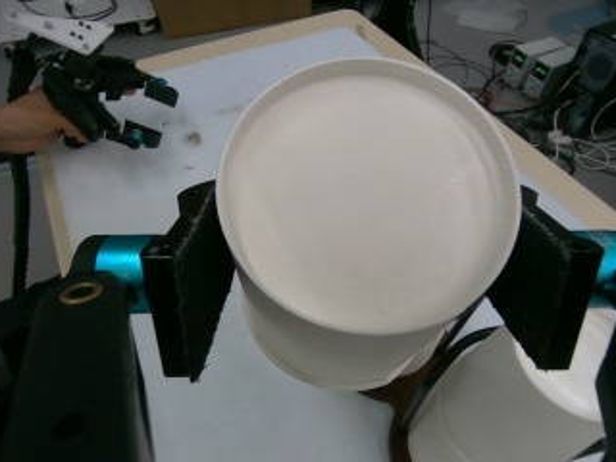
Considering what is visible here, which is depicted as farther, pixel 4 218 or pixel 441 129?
pixel 4 218

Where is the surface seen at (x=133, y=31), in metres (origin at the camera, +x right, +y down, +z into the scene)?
(-0.841, -0.965, 2.031)

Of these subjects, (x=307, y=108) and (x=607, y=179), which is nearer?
(x=307, y=108)

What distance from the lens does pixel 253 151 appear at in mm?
95

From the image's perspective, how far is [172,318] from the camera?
0.08 m

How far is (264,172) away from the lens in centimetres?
9.5

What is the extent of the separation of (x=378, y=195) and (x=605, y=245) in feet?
0.15

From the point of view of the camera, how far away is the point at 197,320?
89mm

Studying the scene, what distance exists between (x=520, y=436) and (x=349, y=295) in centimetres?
14.8

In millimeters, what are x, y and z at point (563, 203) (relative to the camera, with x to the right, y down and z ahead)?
(299, -33, 479)

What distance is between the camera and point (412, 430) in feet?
0.95

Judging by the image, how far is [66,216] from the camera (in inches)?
18.57

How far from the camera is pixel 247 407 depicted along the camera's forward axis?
34.2cm

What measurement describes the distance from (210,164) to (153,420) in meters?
0.30

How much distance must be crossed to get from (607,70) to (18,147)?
1.68 m

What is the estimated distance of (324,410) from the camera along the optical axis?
0.34m

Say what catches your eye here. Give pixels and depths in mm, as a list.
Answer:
- white paper cup (364, 222): 93 mm

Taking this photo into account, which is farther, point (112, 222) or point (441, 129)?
point (112, 222)
